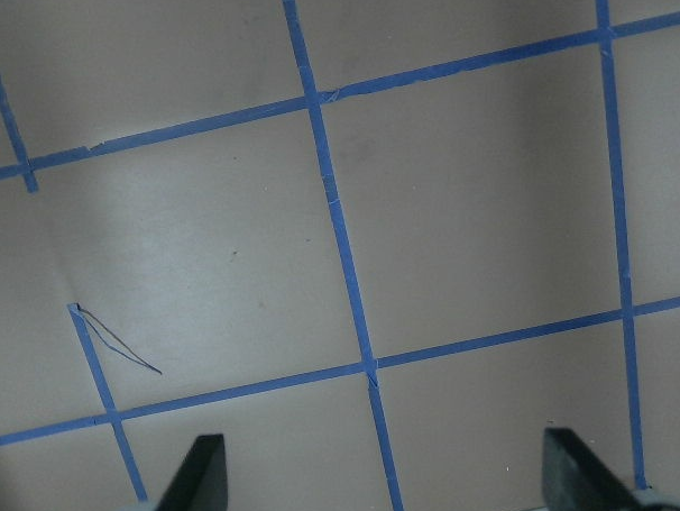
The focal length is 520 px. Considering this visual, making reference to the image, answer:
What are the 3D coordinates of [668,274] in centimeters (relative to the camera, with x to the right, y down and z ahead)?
(29.4, 1.7, 46.5)

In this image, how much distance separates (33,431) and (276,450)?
23.4 centimetres

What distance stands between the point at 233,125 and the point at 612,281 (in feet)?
1.172

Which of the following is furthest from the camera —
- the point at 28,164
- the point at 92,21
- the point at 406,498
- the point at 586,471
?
the point at 406,498

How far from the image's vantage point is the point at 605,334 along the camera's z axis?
0.479 metres

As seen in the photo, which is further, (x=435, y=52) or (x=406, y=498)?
(x=406, y=498)

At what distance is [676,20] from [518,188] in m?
0.176

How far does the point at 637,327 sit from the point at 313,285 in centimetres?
30.0

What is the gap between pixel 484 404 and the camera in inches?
19.55

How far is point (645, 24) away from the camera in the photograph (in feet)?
1.350

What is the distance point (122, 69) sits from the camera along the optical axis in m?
0.418

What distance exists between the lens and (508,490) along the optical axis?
52.1 centimetres

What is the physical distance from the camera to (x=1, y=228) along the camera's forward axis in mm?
450

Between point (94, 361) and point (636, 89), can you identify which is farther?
point (94, 361)

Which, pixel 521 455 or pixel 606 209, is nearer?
pixel 606 209

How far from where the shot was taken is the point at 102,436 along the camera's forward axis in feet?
1.646

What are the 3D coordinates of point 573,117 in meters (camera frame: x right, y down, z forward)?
(0.193, -0.114, 0.430)

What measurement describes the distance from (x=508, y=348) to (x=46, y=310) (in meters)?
0.421

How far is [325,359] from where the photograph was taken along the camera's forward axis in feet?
1.585

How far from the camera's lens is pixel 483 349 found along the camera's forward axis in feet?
1.582

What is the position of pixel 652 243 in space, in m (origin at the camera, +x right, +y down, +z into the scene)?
(0.275, -0.011, 0.457)

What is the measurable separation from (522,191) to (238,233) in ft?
0.807

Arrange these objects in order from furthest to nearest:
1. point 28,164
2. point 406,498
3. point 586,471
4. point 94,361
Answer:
point 406,498 > point 94,361 > point 28,164 > point 586,471
